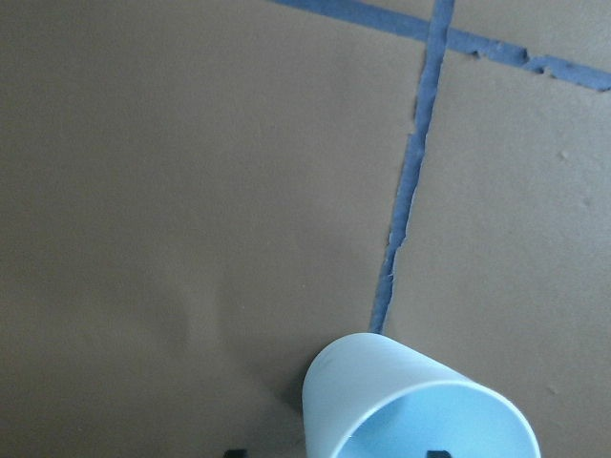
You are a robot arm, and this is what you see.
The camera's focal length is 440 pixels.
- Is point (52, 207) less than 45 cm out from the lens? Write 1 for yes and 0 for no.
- 1
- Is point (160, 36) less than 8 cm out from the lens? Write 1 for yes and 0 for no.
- 0
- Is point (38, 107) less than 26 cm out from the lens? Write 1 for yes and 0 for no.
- 1
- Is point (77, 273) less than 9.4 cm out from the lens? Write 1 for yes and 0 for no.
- 0
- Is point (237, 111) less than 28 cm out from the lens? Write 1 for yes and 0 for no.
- 1
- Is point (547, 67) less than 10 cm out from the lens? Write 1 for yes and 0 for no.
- 0
